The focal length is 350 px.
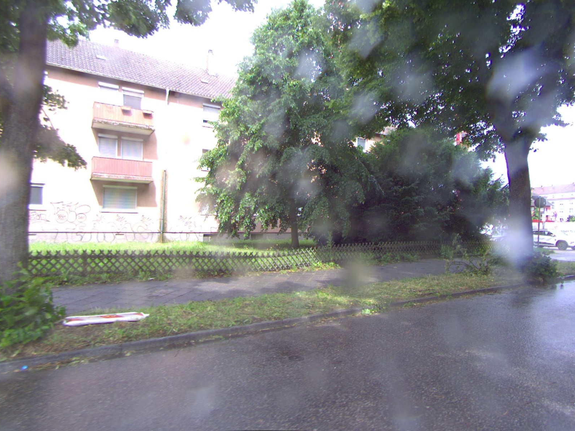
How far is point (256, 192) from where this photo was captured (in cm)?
1521

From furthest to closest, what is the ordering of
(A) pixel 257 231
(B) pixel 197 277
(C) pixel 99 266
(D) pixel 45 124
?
(A) pixel 257 231 → (B) pixel 197 277 → (C) pixel 99 266 → (D) pixel 45 124

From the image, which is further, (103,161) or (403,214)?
(103,161)

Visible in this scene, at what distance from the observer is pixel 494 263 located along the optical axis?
11097mm

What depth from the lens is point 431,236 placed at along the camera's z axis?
1705 cm

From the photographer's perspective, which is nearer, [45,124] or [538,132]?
[45,124]

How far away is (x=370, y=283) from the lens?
8.23m

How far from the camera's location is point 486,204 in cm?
1820

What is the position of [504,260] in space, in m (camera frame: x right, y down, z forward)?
(6.38, 1.29, 10.81)

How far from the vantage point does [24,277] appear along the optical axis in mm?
4140

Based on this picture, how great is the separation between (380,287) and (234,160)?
10697 millimetres

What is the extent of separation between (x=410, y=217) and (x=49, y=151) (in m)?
15.6

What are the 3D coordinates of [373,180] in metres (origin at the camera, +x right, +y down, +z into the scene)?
(3.89, -1.53, 16.27)

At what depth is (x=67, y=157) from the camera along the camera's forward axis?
5.20 meters

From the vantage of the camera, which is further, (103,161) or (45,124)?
(103,161)

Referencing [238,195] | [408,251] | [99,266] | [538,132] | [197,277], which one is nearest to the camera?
[99,266]

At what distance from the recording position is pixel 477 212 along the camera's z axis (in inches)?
720

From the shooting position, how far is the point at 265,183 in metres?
15.5

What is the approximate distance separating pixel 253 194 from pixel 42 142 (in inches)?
403

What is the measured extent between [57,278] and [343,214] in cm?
1045

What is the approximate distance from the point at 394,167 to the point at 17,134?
645 inches

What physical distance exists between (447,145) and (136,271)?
16599 millimetres

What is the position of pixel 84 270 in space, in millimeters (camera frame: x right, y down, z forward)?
(-4626, 1202, 7804)
